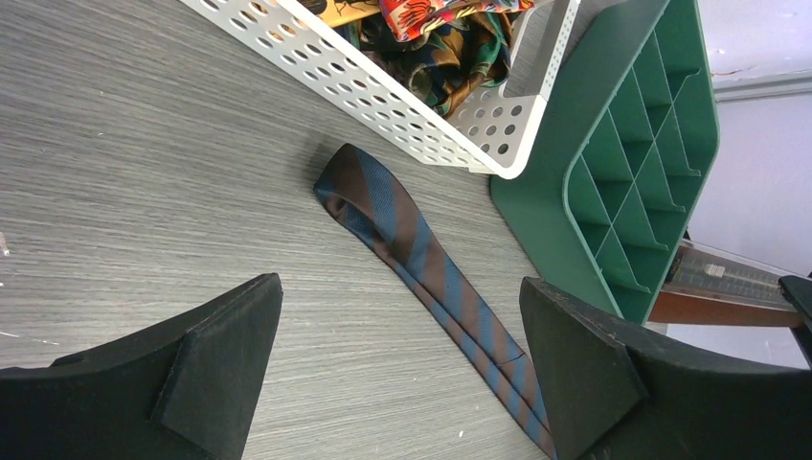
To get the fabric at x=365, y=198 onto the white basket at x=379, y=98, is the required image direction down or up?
Up.
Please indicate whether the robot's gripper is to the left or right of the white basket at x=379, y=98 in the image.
Right.
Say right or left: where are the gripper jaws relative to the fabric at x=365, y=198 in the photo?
Right.
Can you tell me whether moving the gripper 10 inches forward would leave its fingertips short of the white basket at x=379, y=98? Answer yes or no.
No.
